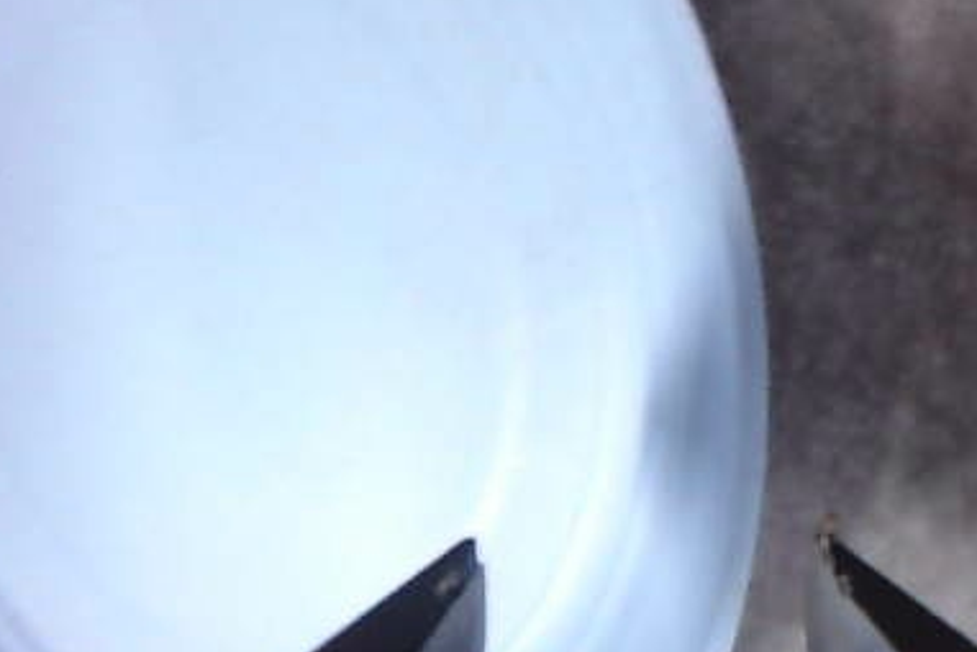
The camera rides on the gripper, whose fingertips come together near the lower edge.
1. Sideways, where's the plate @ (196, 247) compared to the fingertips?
Left 6.6 centimetres.
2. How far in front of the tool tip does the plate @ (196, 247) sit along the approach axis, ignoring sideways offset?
5.6 centimetres.
